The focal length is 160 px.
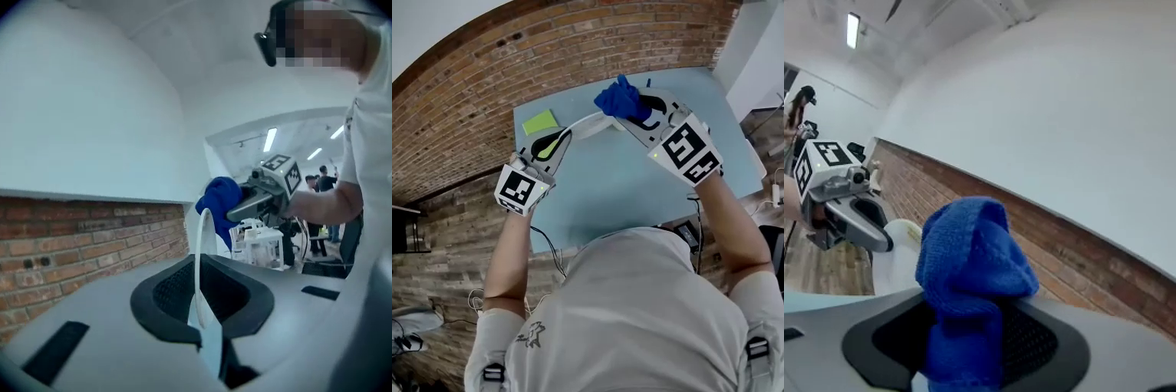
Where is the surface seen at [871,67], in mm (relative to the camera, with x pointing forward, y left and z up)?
(3185, 2715, 3391)

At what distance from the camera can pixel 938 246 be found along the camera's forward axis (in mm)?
70

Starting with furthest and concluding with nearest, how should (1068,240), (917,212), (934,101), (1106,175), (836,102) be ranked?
(836,102) → (934,101) → (917,212) → (1068,240) → (1106,175)

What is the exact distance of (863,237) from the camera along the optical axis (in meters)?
0.166

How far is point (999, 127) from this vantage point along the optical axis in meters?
0.768

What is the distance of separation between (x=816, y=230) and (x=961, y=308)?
269 mm

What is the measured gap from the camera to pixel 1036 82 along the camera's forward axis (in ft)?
2.319

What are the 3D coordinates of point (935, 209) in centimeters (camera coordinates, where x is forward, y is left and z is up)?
(113.1, 31.4, -9.0)

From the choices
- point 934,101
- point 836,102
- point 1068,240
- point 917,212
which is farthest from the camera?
point 836,102

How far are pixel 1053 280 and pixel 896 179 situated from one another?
1918 mm

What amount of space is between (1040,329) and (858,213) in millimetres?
229

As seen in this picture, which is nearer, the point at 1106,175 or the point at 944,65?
the point at 1106,175

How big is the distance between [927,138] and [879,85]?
398.5 centimetres

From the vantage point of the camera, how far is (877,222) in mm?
216

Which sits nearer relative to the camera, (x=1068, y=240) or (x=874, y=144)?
(x=1068, y=240)

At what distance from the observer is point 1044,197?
1.727 ft

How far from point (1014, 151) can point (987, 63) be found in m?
0.927

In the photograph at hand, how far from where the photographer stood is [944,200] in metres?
1.096

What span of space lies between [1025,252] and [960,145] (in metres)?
0.666

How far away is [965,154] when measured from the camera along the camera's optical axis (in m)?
0.871

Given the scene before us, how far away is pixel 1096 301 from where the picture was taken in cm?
42.0

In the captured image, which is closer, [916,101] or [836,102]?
[916,101]

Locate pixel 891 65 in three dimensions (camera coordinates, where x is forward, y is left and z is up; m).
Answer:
(3.149, 2.062, 3.229)
